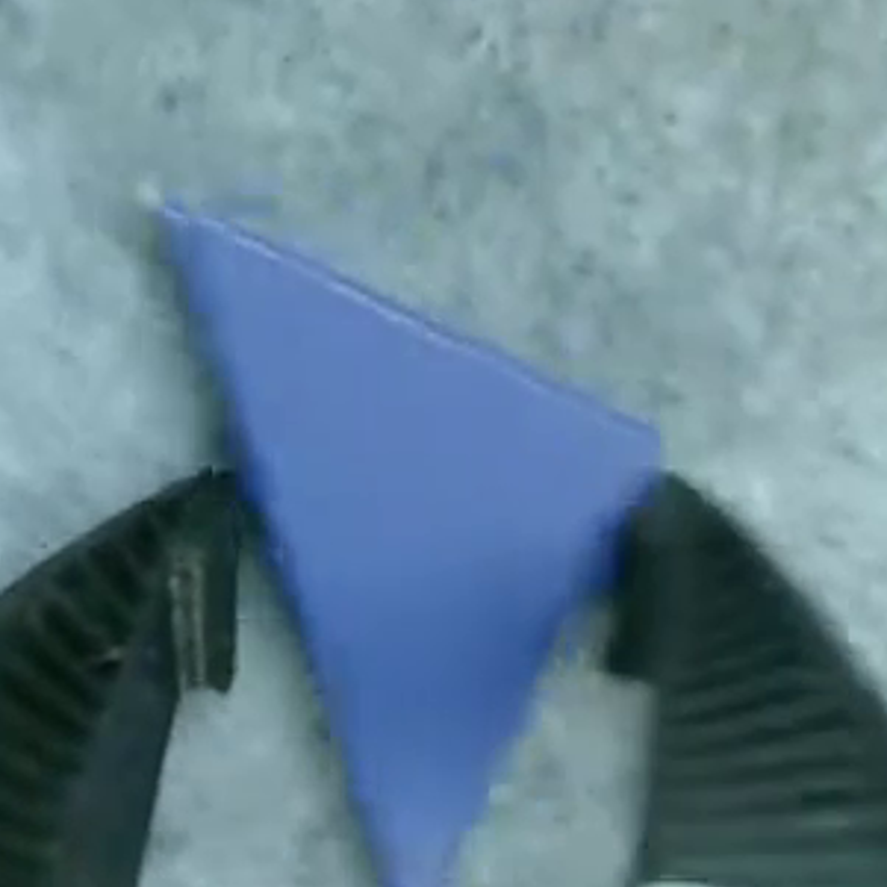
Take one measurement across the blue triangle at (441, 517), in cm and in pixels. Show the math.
True span ~ 3.4 cm
Opposite edges: (280, 573), (659, 443)
Apparent span = sqrt((659 - 280)**2 + (573 - 443)**2) = 401 px
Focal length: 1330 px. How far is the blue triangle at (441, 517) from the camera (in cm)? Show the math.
Distance = focal length * true span / apparent span = 1330 * 3.4 / 401 = 11.3 cm
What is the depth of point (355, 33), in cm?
11.5
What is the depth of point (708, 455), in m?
0.116
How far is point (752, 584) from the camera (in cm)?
10.1
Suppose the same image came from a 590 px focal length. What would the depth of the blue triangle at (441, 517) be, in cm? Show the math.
Distance = focal length * true span / apparent span = 590 * 3.4 / 401 = 5.0 cm
